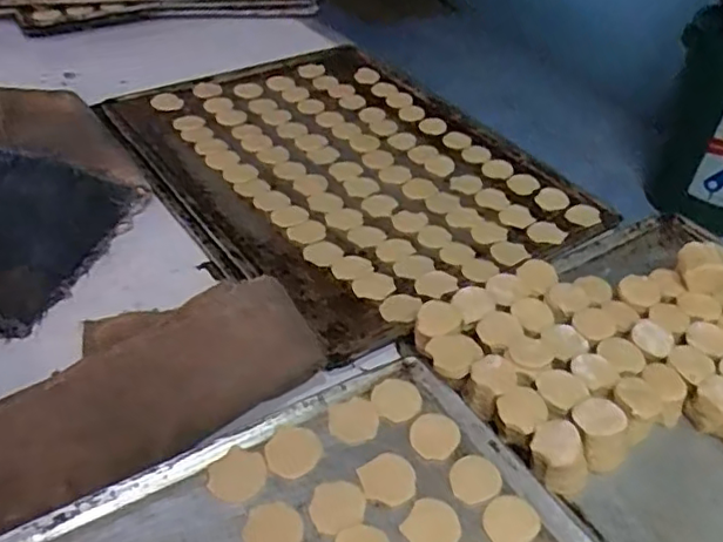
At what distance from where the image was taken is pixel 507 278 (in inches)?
21.13

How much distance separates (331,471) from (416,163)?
39.3cm

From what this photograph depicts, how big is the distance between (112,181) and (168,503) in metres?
0.337

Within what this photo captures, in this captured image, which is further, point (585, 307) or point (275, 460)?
point (585, 307)

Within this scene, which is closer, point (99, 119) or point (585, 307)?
point (585, 307)

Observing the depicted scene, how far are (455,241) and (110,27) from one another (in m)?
0.568

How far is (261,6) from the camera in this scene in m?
0.976

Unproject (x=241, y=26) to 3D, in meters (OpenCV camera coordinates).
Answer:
(-0.161, -0.330, 0.946)

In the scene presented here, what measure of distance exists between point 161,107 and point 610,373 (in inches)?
21.32

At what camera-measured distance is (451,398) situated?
0.449 meters

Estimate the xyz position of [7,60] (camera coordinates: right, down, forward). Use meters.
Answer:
(-0.432, -0.258, 0.876)

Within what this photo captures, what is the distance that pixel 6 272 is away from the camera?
1.760 feet

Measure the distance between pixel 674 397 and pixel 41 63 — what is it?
80.3 cm

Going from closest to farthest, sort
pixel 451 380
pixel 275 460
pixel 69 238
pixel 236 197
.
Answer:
pixel 275 460
pixel 451 380
pixel 69 238
pixel 236 197

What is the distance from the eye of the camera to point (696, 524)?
16.38 inches

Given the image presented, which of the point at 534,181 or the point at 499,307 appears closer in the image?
the point at 499,307

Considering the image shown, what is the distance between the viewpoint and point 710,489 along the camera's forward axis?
17.16 inches

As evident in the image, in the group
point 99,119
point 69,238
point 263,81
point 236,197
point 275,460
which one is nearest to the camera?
point 275,460

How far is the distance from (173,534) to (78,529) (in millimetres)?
48

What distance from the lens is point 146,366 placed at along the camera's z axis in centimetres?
46.3

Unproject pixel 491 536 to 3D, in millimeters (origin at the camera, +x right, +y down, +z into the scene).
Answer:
(71, 145, 376)

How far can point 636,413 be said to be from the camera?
1.442ft

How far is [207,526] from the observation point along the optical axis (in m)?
0.380
